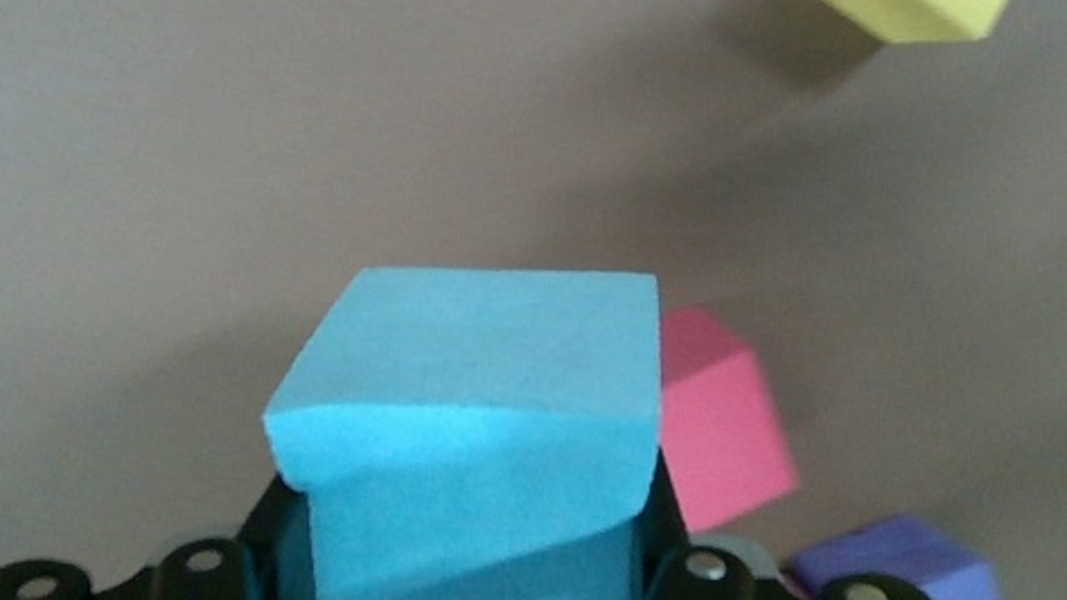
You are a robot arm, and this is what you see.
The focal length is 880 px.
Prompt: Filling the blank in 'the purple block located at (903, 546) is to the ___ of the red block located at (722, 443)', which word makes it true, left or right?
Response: Right.

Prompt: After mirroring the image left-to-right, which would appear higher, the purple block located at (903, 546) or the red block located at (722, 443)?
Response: The red block.

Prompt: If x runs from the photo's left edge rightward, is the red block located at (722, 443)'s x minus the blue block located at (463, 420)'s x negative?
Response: No.

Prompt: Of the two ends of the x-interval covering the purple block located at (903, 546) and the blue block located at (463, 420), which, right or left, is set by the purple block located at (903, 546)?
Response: Right.

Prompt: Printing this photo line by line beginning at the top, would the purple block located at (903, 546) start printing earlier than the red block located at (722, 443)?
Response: No.

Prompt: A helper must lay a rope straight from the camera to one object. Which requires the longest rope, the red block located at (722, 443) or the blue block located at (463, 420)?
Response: The red block.

